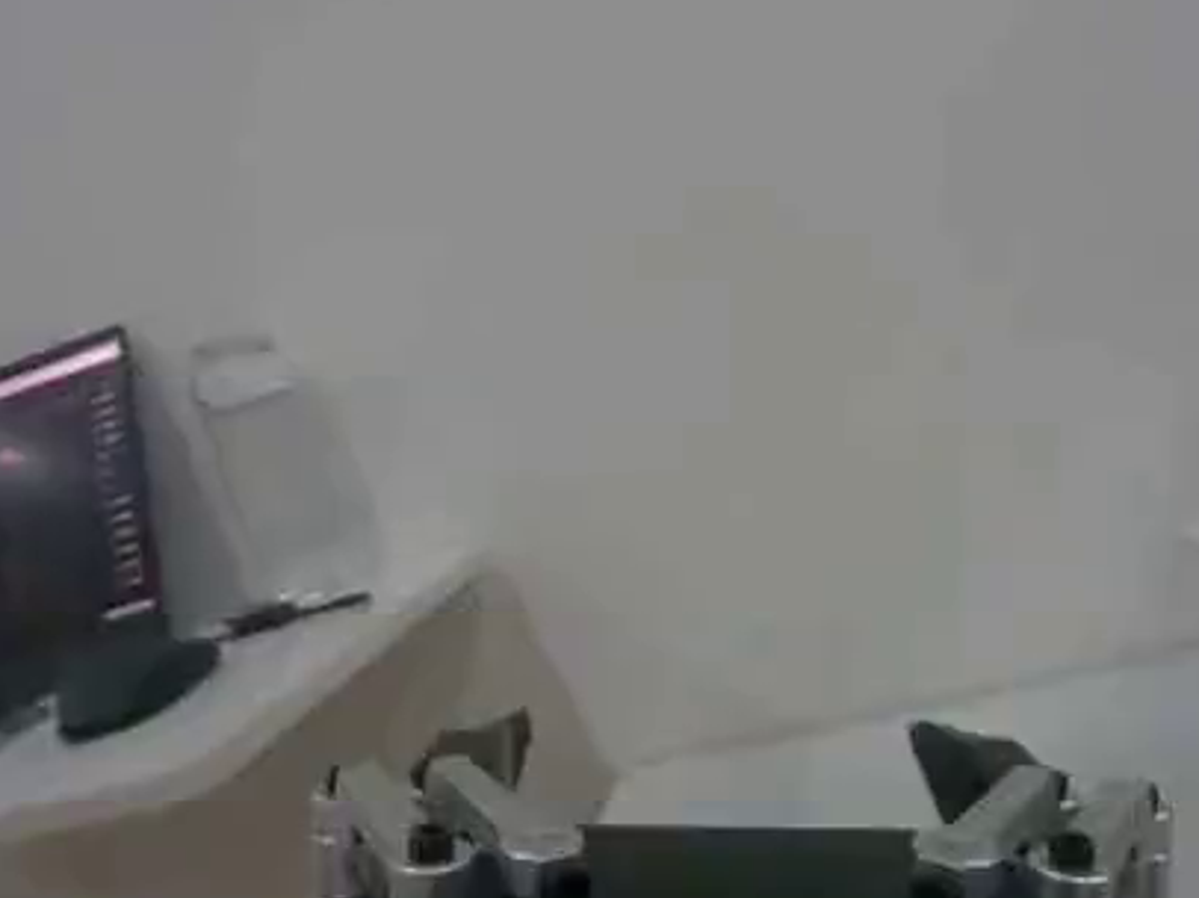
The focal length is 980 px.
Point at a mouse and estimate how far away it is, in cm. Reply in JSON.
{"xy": [128, 674], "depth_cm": 53.9}
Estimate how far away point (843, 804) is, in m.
0.637
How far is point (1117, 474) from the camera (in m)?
0.664
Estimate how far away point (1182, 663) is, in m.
0.665
